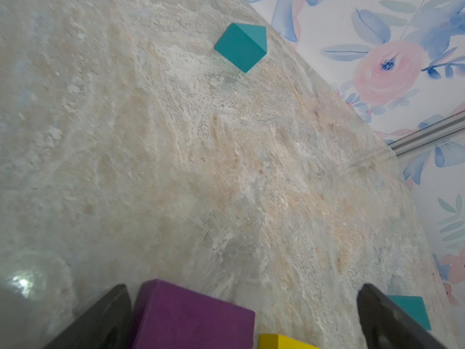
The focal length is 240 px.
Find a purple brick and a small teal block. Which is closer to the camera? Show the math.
Purple brick: at (194, 331), depth ~ 10.5 cm
Small teal block: at (242, 43), depth ~ 21.5 cm
Depths: 10.5 < 21.5
Closer to the camera: purple brick
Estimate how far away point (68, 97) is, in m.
0.12
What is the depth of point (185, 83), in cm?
18.0
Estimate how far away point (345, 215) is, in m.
0.28
